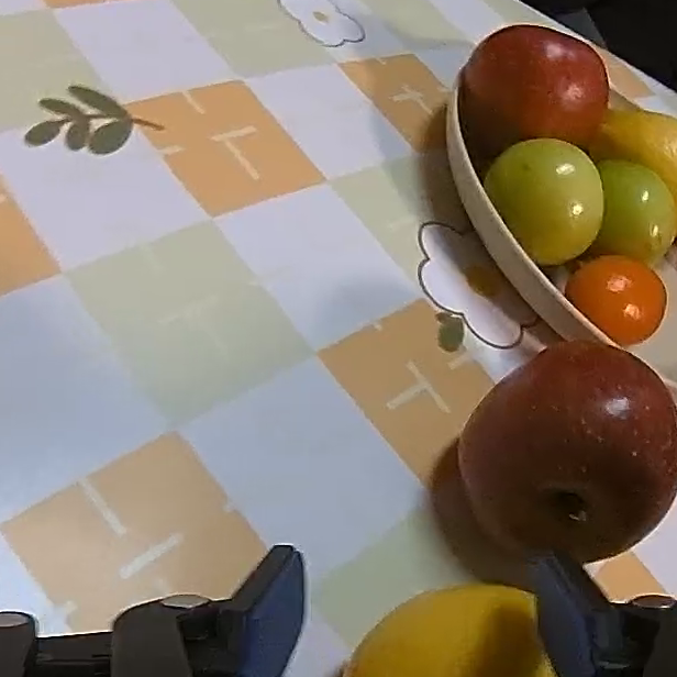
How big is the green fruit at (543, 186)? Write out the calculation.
Actual size ≈ 4.7 cm
Edge pixels: (512, 145), (588, 246)
Apparent size = √((588 - 512)² + (246 - 145)²) = 126 px
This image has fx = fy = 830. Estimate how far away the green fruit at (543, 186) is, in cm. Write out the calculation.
Distance from the camera = focal length · actual size / apparent size = 830 · 4.7 / 126 = 31.0 cm
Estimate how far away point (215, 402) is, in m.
0.223
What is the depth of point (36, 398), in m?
0.194
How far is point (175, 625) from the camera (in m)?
0.098
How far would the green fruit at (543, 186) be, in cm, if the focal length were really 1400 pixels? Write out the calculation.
Distance from the camera = focal length · actual size / apparent size = 1400 · 4.7 / 126 = 52.2 cm
